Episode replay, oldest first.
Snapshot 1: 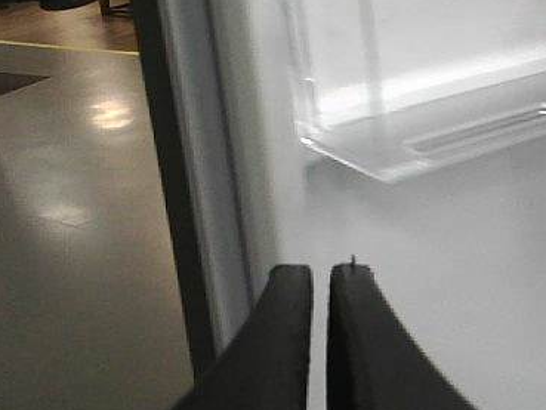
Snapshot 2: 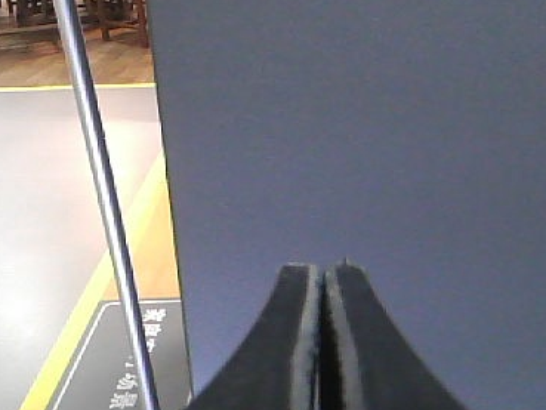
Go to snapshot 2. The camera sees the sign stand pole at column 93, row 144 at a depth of 0.914 metres.
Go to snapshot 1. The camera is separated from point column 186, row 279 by 0.320 metres.
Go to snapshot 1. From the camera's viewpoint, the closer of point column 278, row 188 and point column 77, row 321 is point column 278, row 188.
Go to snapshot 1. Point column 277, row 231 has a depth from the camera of 0.277 metres.
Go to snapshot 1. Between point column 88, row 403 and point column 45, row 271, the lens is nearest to point column 88, row 403.
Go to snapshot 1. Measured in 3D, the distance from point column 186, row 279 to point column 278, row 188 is 0.073 metres.
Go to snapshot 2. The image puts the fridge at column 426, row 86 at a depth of 0.513 metres.
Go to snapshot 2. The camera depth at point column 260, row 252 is 0.584 metres.
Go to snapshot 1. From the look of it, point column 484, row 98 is 0.344 metres from the camera.
